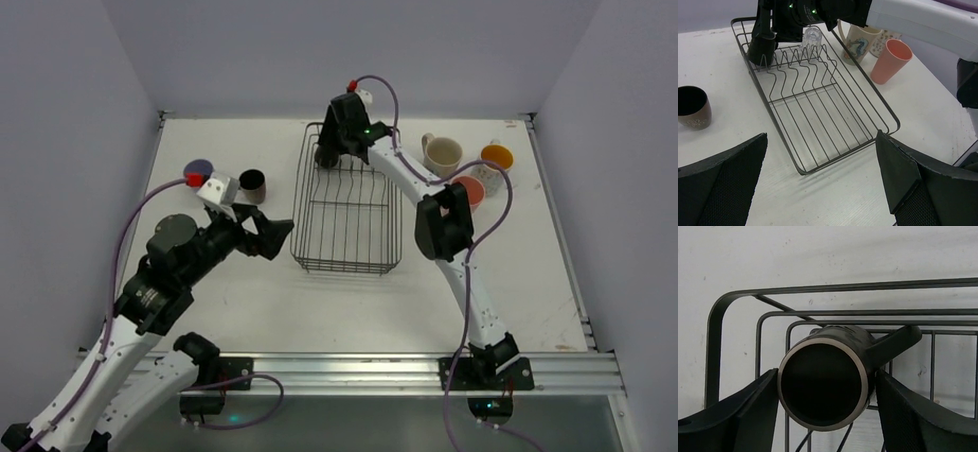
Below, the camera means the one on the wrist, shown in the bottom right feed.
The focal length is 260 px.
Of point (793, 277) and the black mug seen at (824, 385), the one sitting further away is point (793, 277).
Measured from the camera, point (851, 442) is 237 millimetres away.
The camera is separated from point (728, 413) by 83 millimetres.
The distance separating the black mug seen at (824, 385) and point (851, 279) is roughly 127 millimetres.
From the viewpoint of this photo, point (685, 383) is 326 millimetres away.
